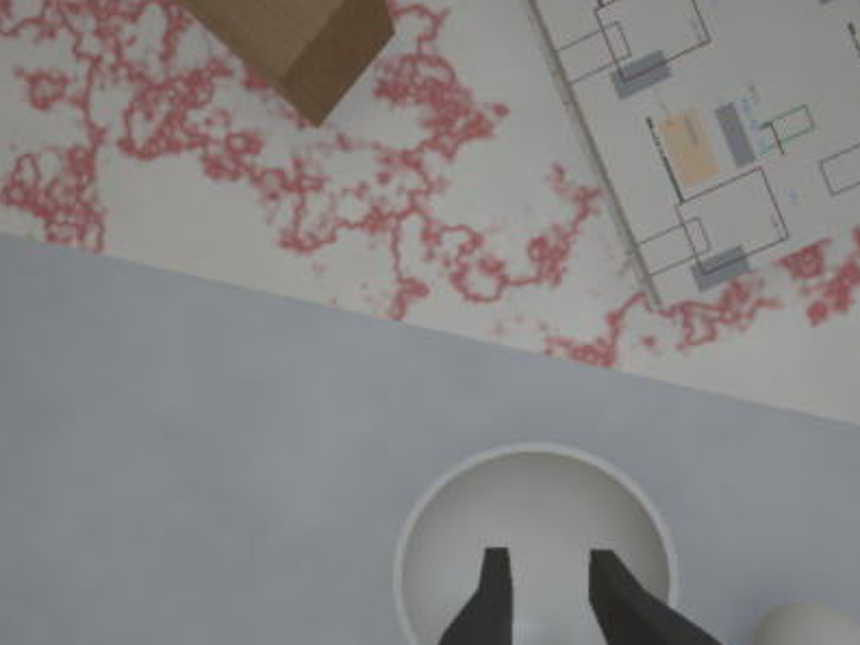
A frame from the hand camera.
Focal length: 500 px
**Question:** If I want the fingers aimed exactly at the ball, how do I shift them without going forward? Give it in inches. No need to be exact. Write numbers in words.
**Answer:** Right: three inches and down: one inch

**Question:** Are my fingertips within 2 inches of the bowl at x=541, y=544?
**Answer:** Yes

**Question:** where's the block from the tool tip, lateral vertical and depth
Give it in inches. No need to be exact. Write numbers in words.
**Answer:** Left: three inches, up: seven inches and back: zero inches

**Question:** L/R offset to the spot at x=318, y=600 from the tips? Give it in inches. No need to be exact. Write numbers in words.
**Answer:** Left: four inches

